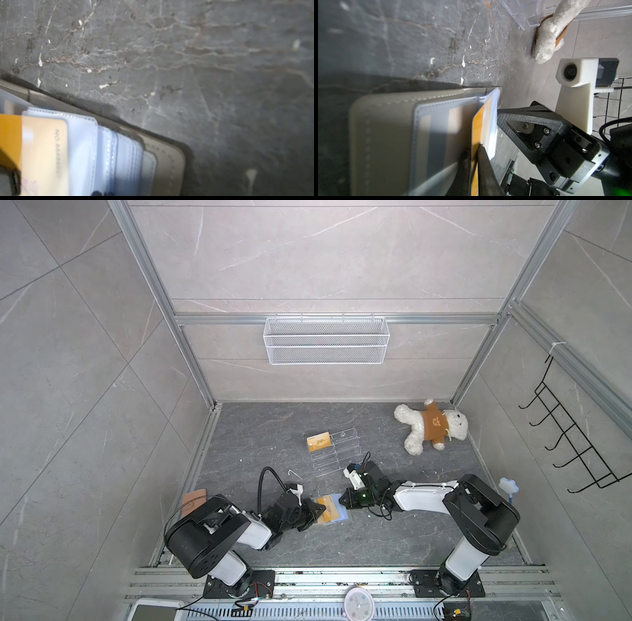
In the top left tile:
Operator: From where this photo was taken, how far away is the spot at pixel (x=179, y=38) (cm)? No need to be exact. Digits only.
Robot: 8
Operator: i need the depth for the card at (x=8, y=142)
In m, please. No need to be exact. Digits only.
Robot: 0.12
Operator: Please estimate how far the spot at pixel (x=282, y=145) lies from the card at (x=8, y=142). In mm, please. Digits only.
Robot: 141
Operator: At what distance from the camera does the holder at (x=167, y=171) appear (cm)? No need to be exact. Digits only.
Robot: 9
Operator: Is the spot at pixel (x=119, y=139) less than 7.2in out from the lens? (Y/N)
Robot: Y
